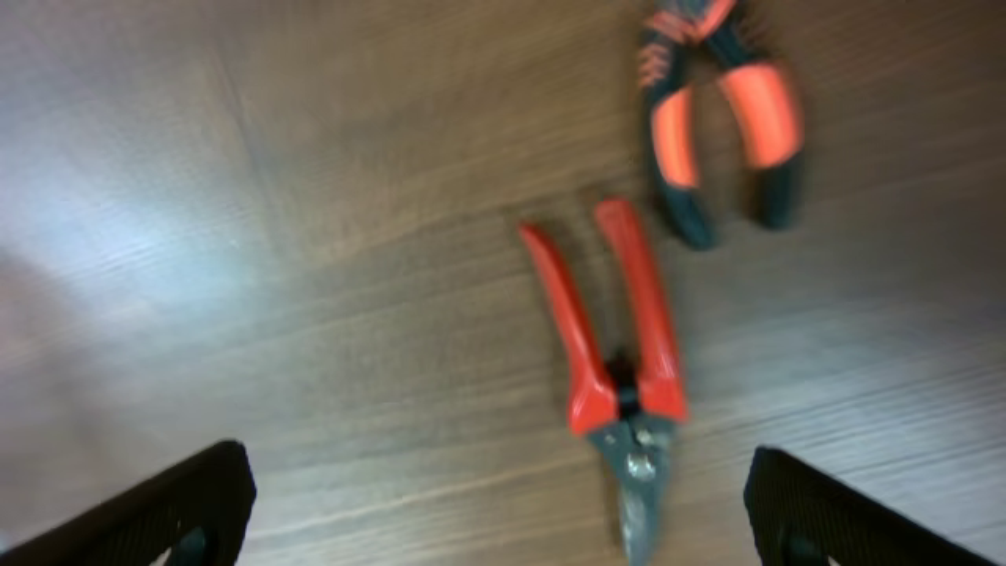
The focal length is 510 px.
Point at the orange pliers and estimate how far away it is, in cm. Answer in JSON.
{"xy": [626, 409], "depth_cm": 21.6}
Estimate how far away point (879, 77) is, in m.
0.196
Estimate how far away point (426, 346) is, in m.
0.230
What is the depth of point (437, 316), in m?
0.227
